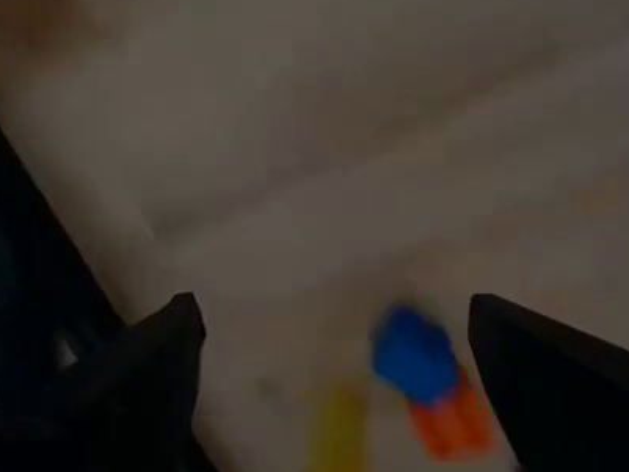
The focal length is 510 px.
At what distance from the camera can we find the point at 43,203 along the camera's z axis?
0.244m

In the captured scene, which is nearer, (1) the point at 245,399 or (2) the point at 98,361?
(2) the point at 98,361

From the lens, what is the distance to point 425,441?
242 mm

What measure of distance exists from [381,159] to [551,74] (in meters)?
0.073

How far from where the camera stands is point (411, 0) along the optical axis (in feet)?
0.644

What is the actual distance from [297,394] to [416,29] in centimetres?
18.5

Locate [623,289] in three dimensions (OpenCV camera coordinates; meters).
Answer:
(0.135, 0.023, 0.226)

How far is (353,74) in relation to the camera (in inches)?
8.20

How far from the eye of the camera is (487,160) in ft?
0.703

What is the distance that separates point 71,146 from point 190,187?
0.061 metres

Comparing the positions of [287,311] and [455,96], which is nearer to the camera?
[455,96]

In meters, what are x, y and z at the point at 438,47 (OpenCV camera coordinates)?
(0.049, -0.075, 0.201)

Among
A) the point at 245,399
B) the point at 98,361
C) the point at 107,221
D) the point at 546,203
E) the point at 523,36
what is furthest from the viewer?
the point at 245,399

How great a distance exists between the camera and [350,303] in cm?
24.5

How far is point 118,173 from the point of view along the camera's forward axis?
0.776 feet

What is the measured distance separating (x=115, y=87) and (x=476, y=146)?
15.9cm

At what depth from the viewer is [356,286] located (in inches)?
9.50

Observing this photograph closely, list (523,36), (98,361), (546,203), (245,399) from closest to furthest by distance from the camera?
(98,361), (523,36), (546,203), (245,399)

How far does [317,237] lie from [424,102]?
7.5cm

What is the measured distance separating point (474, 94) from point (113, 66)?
0.155m

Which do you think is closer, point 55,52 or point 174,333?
point 174,333

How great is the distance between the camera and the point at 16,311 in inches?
8.46

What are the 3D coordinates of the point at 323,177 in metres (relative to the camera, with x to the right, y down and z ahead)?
(0.004, -0.026, 0.225)
